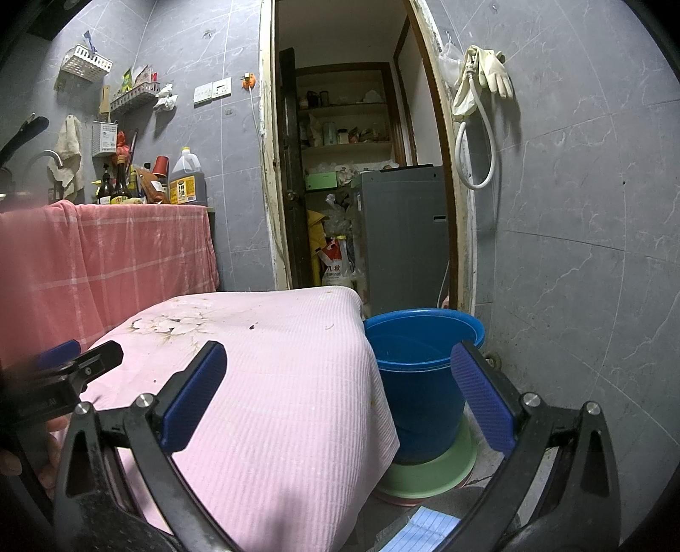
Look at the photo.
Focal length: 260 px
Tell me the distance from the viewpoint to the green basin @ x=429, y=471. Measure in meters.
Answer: Roughly 0.398 m from the viewpoint.
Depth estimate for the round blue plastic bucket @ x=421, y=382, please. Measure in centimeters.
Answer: 35.6 cm, roughly.
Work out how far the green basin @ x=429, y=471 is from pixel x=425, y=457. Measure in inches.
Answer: They're about 1.6 in apart.
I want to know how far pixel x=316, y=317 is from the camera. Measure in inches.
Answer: Its depth is about 14.4 in.
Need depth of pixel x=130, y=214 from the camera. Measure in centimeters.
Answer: Maybe 44.1 cm.
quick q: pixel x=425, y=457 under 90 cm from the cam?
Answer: yes
